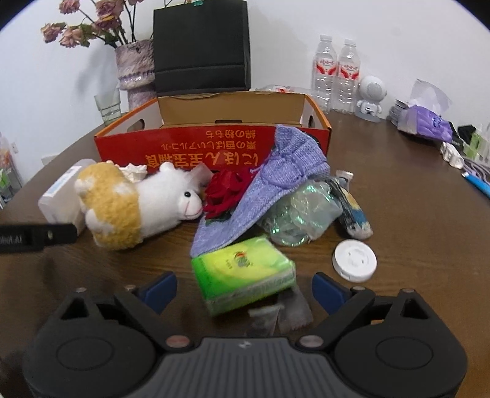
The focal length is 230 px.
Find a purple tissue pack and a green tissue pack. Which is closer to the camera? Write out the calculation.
Purple tissue pack: pixel (417, 120), depth ≈ 39.5 cm
Green tissue pack: pixel (235, 275), depth ≈ 15.4 cm
Depths: 15.4 < 39.5
Closer: green tissue pack
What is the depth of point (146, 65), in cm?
49.8
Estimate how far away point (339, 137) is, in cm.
41.4
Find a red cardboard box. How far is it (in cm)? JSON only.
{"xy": [222, 130], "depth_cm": 25.3}
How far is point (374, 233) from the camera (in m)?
0.215
